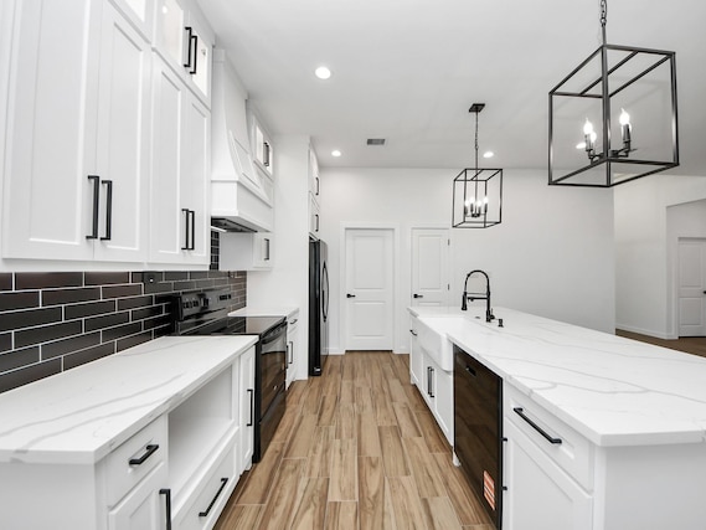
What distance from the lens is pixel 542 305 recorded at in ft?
16.5

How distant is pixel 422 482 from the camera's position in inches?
75.2

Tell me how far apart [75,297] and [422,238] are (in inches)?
167

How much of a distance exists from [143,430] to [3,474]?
0.28 metres

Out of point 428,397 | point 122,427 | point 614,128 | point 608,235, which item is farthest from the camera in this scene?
point 608,235

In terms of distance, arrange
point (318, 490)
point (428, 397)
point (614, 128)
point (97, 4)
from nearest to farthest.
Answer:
1. point (97, 4)
2. point (318, 490)
3. point (428, 397)
4. point (614, 128)

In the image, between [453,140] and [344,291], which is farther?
[344,291]

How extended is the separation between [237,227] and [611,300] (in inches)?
224

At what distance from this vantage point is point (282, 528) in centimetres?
160

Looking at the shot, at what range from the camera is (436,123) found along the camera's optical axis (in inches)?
135

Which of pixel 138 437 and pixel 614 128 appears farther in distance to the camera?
pixel 614 128

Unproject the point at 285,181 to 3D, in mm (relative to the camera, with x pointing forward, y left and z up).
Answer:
(3738, 772, 967)

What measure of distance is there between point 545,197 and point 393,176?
96.8 inches

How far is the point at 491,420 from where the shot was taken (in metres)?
1.47

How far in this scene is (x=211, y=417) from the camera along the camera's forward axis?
69.5 inches

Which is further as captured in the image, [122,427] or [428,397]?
[428,397]

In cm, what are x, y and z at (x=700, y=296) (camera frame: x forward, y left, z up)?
(579, -645, -57)

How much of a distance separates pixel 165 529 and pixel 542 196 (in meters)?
5.75

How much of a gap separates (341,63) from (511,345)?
2309 mm

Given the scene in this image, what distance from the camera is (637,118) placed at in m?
3.33

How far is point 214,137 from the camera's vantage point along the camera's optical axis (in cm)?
224

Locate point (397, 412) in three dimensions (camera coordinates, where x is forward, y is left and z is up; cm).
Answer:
(286, -41, -132)

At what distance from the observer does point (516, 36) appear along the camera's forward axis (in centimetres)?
212
